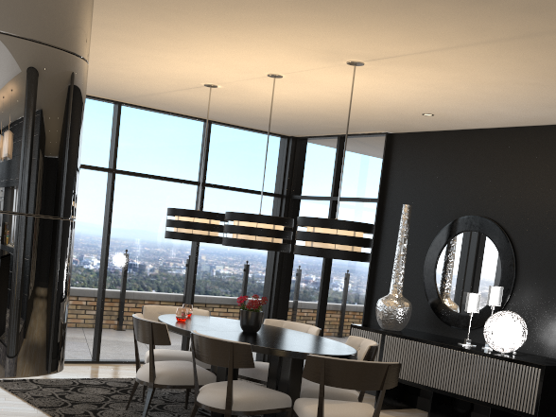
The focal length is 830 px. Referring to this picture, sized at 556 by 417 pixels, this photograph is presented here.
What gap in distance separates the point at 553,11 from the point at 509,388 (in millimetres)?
3386

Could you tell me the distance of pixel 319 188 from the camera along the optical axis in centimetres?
976

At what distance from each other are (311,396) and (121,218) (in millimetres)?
3596

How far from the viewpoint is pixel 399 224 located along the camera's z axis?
8.71 m

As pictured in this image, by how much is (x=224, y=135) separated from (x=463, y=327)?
11.6 feet

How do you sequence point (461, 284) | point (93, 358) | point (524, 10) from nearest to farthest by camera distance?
point (524, 10)
point (461, 284)
point (93, 358)

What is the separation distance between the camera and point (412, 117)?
7.88m

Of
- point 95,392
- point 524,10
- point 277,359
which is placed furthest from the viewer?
point 95,392

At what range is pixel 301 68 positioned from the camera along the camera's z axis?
20.5ft

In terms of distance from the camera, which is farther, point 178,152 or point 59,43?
point 178,152

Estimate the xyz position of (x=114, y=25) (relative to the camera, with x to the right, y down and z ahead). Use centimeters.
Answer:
(-104, -115, 554)

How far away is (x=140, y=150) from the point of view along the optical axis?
9.01 metres

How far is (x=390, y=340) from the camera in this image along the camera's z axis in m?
7.77

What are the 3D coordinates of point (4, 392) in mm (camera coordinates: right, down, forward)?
(-2280, 1515, 6731)

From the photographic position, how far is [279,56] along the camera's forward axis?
19.5ft

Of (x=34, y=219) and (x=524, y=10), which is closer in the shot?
(x=34, y=219)

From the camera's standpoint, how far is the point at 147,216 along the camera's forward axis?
9.08 m

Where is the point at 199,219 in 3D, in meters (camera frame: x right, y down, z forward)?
(-0.66, 0.10, 7.08)

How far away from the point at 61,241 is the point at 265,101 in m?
4.90

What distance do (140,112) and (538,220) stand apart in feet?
13.7

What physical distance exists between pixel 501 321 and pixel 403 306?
4.07 ft

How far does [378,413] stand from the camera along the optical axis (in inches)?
209

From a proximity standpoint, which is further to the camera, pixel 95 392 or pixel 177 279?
pixel 177 279
